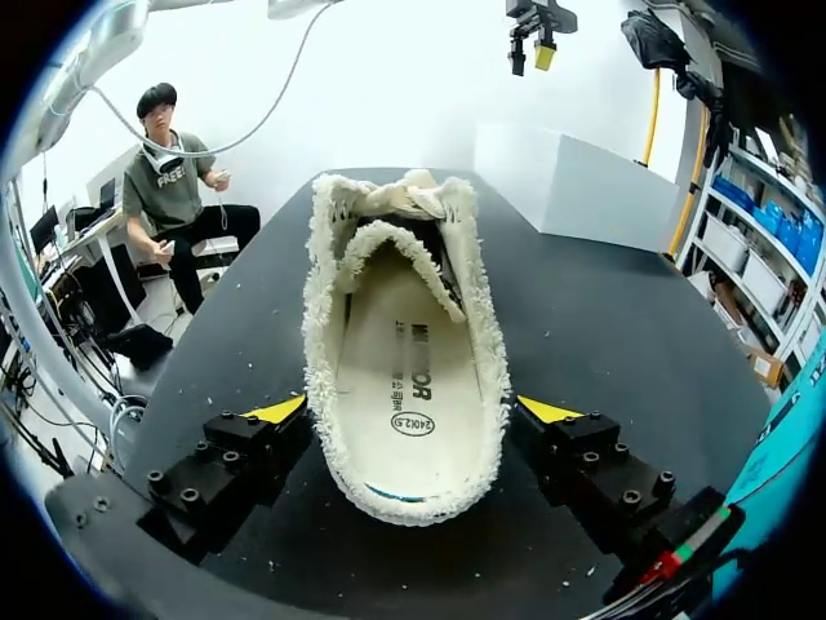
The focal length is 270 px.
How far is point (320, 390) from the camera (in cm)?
8.7
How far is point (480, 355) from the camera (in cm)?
10.2
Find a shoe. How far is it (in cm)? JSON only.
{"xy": [407, 375], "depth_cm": 12.2}
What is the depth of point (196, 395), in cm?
12.7
